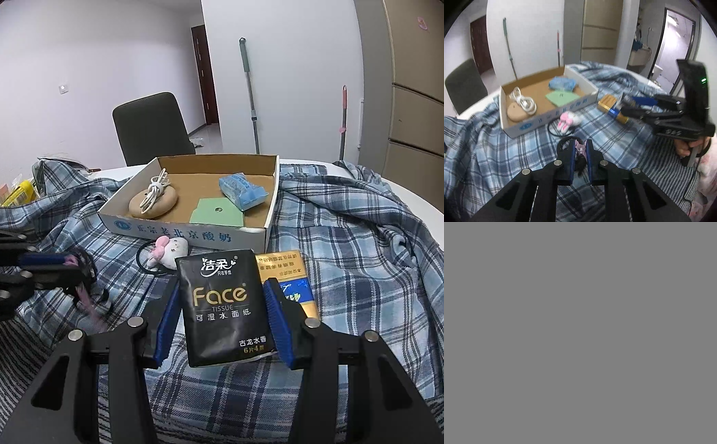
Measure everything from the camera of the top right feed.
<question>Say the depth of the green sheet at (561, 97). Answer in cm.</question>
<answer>28.3 cm from the camera.</answer>
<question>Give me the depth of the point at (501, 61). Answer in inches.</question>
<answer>I'd say 34.1 in.</answer>
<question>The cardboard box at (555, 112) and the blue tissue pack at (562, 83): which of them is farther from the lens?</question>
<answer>The blue tissue pack, it's more distant.</answer>
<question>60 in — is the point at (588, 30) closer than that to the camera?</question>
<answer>Yep.</answer>
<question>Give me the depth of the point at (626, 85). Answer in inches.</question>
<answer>The point at (626, 85) sits about 13.7 in away.</answer>
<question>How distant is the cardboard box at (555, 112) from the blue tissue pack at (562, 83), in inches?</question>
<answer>Around 4.6 in.</answer>
